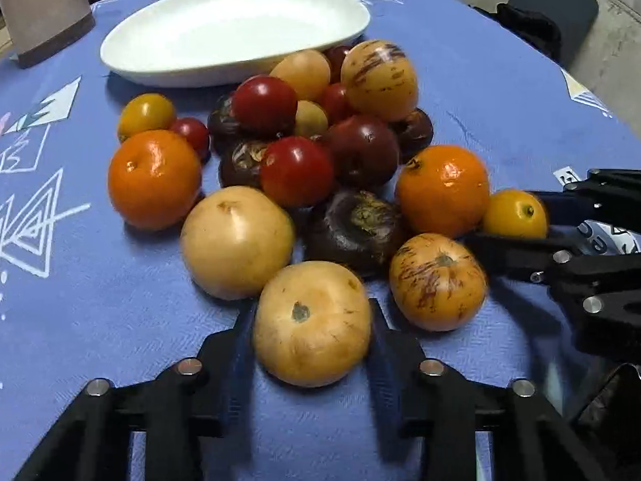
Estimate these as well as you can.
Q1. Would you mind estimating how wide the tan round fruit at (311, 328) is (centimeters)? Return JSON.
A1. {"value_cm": 3.8}

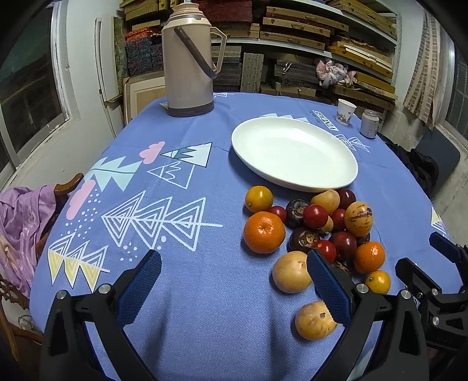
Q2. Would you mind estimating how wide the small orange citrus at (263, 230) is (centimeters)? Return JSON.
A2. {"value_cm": 4.6}

